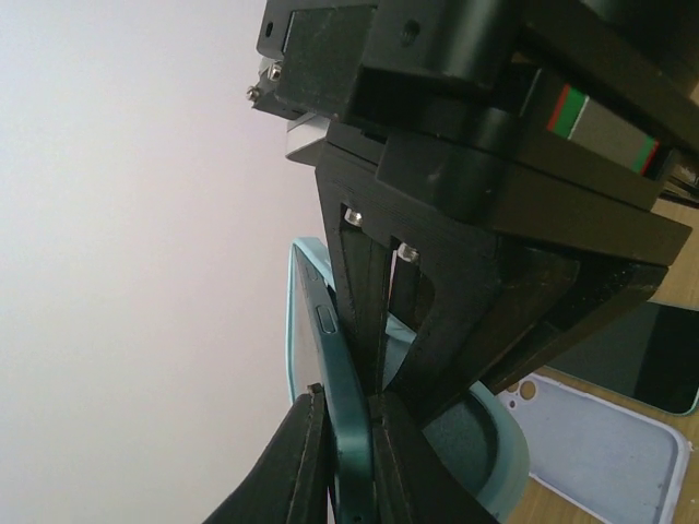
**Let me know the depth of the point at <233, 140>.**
Around 48.1 centimeters

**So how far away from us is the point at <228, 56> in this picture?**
Around 46.6 centimeters

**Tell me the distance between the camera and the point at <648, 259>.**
Around 8.1 centimeters

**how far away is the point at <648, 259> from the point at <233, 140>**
Around 46.3 centimeters

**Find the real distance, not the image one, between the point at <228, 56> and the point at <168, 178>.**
Around 15.0 centimeters

